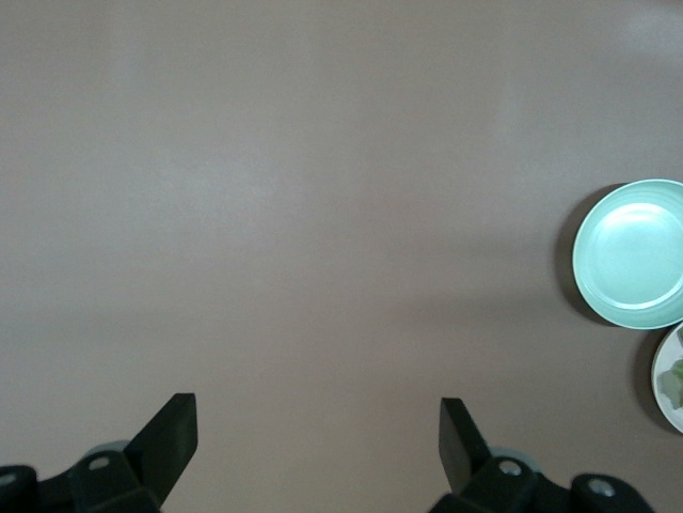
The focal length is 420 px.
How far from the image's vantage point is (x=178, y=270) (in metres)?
0.580

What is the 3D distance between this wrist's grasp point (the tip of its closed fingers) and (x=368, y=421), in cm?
46.8

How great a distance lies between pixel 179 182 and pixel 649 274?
2.148 ft

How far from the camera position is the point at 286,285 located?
57.9 cm

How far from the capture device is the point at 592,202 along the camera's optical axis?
0.557 metres

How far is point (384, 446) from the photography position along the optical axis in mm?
601

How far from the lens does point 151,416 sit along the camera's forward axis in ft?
1.984

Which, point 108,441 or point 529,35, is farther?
point 108,441

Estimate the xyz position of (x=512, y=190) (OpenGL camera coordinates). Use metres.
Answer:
(0.227, 0.095, -0.558)

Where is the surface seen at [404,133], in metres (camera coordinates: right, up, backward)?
(0.080, 0.171, -0.552)

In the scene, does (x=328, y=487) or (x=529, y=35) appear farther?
(x=328, y=487)

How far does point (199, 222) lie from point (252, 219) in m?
0.075

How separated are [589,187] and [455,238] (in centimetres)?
19.3

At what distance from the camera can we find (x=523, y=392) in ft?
1.932

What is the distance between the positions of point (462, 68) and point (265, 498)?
0.671 meters

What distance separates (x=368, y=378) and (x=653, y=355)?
405mm

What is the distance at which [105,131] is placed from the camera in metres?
0.561

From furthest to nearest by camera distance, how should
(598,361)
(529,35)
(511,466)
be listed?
(598,361)
(529,35)
(511,466)

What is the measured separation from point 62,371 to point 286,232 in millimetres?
390

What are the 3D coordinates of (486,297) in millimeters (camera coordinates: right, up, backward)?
(197, -51, -575)

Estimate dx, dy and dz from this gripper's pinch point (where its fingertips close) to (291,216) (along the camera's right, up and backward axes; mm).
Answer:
(-62, 123, -404)

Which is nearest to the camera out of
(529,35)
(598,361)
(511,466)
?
(511,466)

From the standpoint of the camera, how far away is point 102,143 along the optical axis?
1.847ft

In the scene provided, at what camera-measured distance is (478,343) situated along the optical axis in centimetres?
58.2

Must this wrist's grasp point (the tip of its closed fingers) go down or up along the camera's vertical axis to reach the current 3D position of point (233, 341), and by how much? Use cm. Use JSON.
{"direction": "down", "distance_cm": 5.3}

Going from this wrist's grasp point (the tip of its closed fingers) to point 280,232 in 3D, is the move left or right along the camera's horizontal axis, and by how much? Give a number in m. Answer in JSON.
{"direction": "left", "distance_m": 0.079}

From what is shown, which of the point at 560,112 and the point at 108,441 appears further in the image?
the point at 108,441
